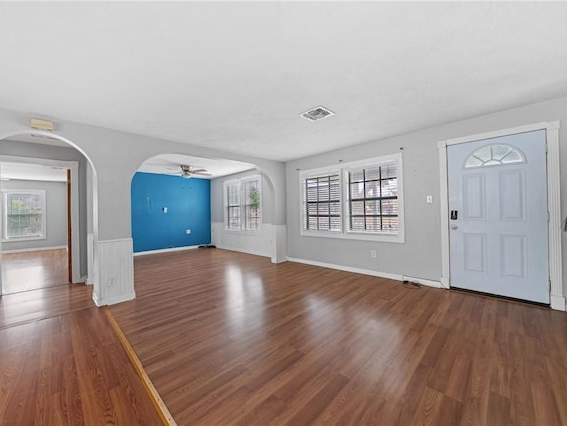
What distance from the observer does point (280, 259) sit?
5.93 m

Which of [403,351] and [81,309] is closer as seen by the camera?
[403,351]

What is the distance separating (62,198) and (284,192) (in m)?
8.72

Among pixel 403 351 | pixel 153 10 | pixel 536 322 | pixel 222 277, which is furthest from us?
pixel 222 277

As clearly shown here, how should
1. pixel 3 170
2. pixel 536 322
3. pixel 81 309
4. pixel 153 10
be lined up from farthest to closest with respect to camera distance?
1. pixel 3 170
2. pixel 81 309
3. pixel 536 322
4. pixel 153 10

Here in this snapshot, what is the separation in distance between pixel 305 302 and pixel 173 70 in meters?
3.03

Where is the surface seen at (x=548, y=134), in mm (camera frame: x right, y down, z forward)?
(3174, -944, 2970)

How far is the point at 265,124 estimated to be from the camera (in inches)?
133

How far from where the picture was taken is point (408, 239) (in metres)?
4.10

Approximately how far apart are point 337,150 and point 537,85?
2863 mm

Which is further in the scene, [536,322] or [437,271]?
[437,271]

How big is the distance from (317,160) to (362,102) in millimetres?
2579

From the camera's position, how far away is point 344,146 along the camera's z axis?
15.6ft

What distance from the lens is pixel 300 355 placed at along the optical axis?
6.77 ft

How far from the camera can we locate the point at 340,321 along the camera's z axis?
269cm

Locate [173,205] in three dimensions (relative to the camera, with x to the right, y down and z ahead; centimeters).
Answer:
(-371, -26, 785)

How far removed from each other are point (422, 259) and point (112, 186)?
16.0ft

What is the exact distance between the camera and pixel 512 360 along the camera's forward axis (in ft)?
6.53

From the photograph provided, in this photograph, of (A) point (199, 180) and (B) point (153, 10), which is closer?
(B) point (153, 10)

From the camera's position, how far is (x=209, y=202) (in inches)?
349

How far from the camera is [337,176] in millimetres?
5106

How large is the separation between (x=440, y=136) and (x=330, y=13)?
3.07m

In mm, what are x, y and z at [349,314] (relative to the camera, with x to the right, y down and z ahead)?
(778, 1215, 2861)
